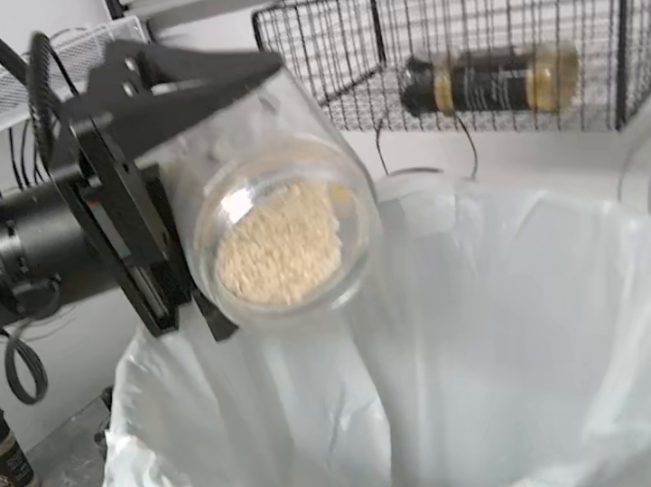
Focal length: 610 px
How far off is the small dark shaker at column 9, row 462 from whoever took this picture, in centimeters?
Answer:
roughly 68.5 centimeters
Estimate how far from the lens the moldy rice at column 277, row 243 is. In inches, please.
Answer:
roughly 9.8 inches
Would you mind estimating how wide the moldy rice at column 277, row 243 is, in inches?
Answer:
roughly 2.1 inches
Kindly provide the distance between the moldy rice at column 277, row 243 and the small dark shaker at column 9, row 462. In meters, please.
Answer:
roughly 0.558 meters
